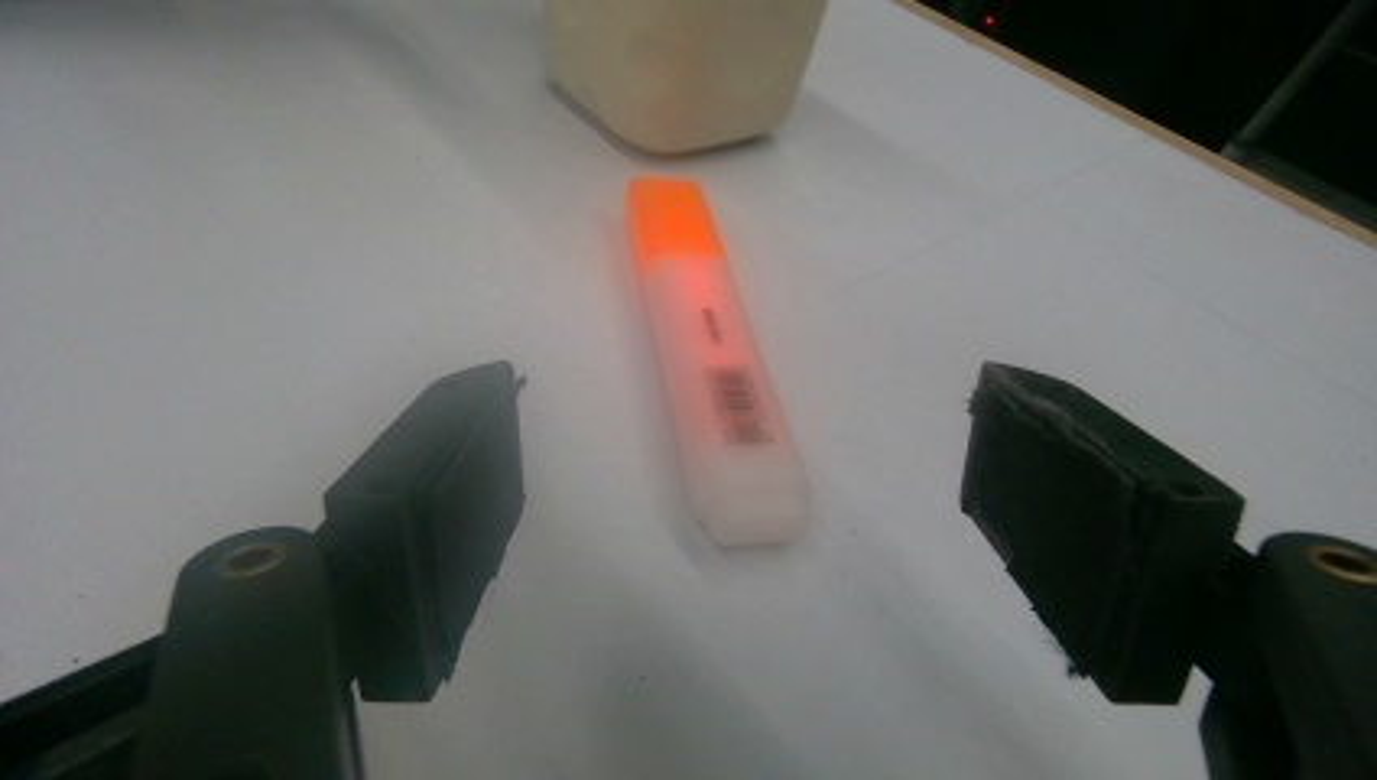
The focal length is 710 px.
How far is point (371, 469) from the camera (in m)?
0.071
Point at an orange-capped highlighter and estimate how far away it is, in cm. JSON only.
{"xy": [738, 453], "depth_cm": 14.6}
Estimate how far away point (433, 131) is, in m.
0.237
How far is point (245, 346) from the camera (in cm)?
15.9
